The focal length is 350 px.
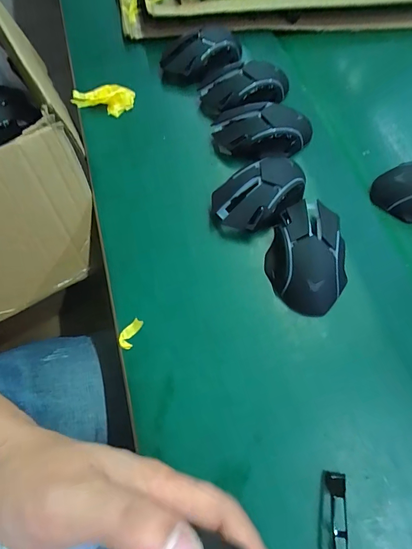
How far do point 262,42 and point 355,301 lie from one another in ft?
1.306

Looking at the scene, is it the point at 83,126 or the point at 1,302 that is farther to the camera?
the point at 83,126

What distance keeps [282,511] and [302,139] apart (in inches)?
14.88

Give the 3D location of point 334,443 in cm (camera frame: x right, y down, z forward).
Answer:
(10.8, 14.2, 29.7)

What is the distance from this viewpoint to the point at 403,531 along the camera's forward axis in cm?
27.2

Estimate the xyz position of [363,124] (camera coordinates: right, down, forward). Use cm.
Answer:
(20.6, -19.7, 46.3)

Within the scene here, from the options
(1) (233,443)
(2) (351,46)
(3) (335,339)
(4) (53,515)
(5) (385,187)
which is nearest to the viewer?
(4) (53,515)

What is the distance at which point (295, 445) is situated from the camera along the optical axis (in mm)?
299

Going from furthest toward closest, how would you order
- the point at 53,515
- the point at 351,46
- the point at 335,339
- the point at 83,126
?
the point at 351,46
the point at 83,126
the point at 335,339
the point at 53,515

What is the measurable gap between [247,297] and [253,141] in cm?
18.0

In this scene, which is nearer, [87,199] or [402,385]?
[402,385]

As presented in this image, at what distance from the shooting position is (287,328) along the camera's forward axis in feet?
1.102

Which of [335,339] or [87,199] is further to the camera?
[87,199]

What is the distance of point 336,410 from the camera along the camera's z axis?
308 mm

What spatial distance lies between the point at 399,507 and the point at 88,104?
0.536 metres

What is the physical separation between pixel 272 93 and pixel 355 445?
1.299 feet

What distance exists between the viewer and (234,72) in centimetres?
43.5

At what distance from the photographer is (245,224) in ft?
1.210

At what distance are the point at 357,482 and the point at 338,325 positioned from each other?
13.1cm

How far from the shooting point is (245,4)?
489 millimetres

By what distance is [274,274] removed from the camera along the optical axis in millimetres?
356

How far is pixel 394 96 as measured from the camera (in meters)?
0.492

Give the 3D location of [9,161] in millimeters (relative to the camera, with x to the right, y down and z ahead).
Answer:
(-178, -102, 319)
